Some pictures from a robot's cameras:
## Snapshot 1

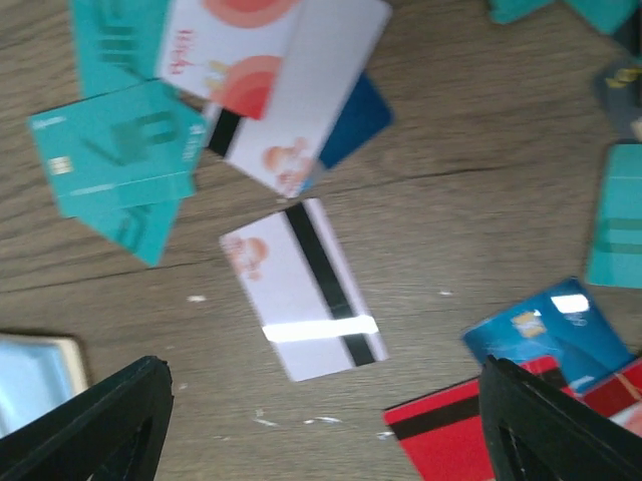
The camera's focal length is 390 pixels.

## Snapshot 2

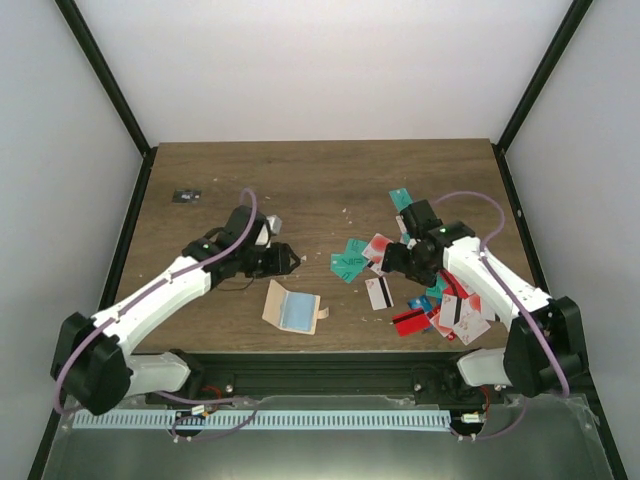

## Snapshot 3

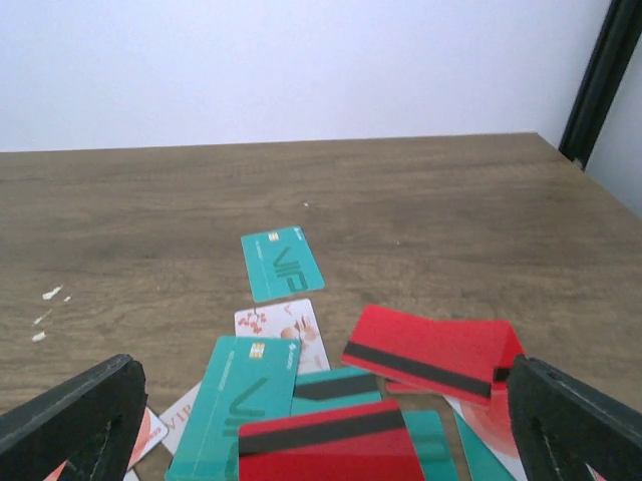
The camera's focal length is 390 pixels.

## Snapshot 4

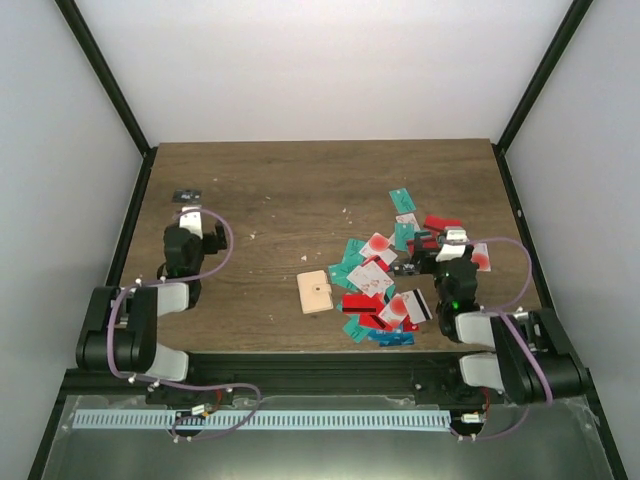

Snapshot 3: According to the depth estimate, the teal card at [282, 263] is three hundred seventeen millimetres from the camera.
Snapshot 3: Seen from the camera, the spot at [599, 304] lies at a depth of two hundred sixty-seven millimetres.
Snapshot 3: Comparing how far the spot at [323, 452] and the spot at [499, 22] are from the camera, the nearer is the spot at [323, 452].
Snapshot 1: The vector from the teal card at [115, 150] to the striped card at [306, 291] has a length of one hundred seventeen millimetres.
